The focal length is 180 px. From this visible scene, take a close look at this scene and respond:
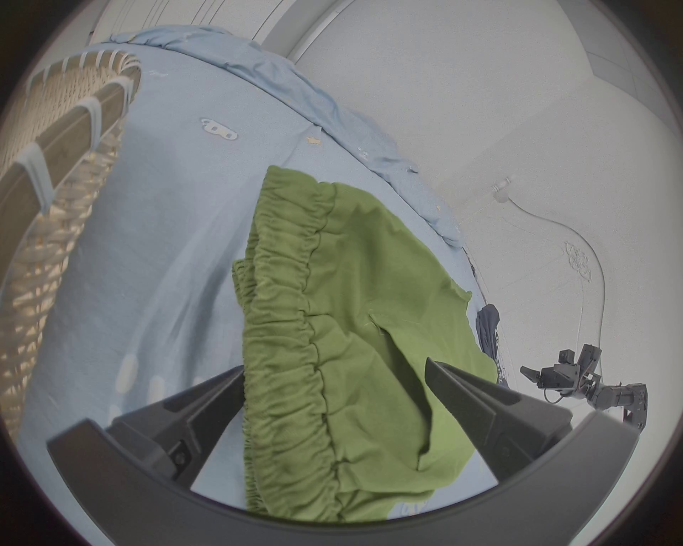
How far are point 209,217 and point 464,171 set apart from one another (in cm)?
187.5

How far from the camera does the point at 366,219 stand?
9.9cm

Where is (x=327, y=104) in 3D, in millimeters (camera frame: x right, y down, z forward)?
(-36, -433, 370)

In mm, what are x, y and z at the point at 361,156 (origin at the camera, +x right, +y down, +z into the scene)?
(51, -297, 423)

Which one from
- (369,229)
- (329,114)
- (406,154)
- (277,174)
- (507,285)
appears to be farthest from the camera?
(406,154)

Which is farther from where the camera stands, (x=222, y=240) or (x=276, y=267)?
(x=222, y=240)

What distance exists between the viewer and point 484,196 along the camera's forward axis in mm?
1013

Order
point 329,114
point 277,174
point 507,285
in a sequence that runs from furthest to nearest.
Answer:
1. point 507,285
2. point 329,114
3. point 277,174

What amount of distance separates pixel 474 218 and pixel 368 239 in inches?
51.95

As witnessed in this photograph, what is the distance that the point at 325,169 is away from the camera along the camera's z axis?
10.46 inches

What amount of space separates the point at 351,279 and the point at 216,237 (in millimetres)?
91

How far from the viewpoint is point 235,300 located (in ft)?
0.317

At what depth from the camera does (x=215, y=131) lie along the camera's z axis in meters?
0.144

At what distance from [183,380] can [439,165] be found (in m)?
1.893

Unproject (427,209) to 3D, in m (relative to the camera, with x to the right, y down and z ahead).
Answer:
(0.303, -0.225, 0.592)

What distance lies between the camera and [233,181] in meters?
0.133

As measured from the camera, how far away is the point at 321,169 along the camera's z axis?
0.841 feet

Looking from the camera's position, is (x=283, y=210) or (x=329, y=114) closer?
(x=283, y=210)

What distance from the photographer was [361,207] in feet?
0.308

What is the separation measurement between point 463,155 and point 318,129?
1.608 m

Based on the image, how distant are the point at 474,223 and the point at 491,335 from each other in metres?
0.853

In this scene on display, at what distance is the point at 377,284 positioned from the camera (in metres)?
0.132
